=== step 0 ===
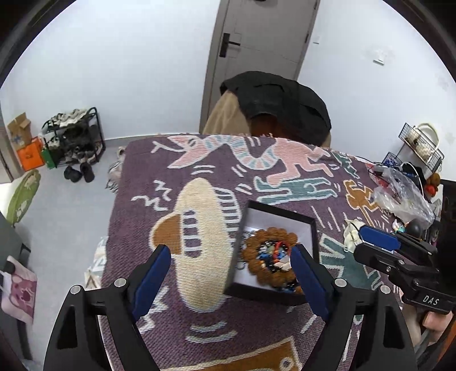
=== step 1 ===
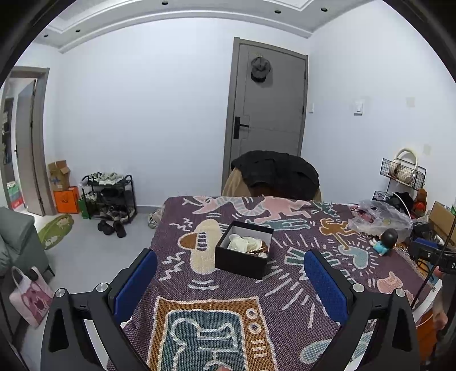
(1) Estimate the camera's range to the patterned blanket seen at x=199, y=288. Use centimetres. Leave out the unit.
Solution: 29.6
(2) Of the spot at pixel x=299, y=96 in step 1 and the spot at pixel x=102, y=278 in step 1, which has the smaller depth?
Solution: spot at pixel x=102, y=278 in step 1
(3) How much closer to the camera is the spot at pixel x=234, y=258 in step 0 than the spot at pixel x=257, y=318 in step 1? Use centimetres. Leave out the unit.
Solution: 5.8
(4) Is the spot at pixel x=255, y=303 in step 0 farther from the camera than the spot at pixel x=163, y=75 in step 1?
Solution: no
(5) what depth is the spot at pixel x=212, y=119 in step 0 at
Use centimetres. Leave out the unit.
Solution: 64.6
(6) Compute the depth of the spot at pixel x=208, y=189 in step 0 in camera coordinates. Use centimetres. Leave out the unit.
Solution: 31.0
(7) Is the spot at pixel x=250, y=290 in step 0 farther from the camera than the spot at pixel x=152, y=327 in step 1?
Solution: no
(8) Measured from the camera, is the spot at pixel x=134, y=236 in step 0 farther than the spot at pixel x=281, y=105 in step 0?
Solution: no
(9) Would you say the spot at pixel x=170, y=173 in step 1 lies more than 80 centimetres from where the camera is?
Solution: yes
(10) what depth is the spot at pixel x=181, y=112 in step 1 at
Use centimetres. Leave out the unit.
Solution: 157.1
